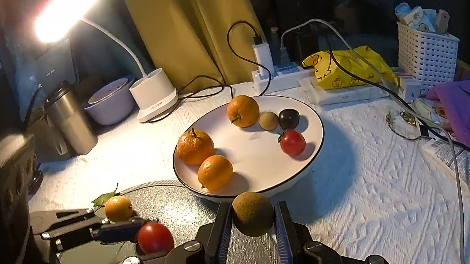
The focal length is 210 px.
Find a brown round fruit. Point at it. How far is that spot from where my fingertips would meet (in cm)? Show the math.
Where the fingertips would meet: pixel (254, 209), depth ≈ 12.9 cm
Brown round fruit: pixel (252, 213), depth ≈ 11.2 cm
Forward = object depth − fingertip depth = 11.2 − 12.9 = -1.7 cm
Right of the fingertips ≈ -0.1 cm
Down from the fingertips ≈ -0.3 cm
Straight-line distance = √(forward² + right² + down²) = √((-1.7)² + (-0.1)² + (-0.3)²) = 1.7 cm
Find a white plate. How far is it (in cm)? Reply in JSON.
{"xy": [255, 159], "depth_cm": 23.6}
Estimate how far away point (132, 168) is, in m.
0.283
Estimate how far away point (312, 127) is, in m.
0.229
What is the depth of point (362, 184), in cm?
18.1
